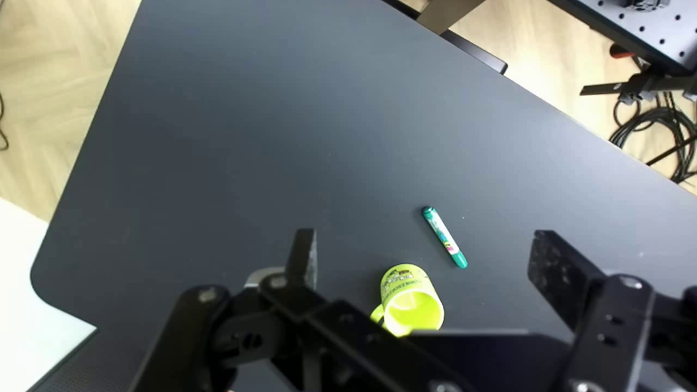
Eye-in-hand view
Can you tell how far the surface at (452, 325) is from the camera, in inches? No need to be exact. 27 in
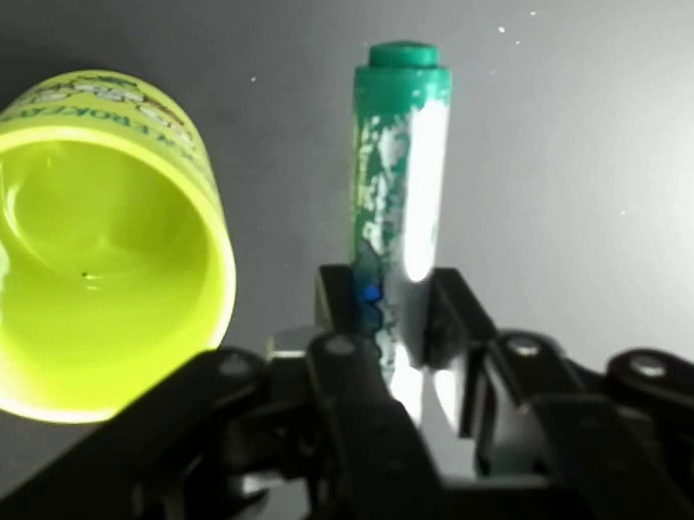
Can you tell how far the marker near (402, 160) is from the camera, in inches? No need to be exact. 6 in
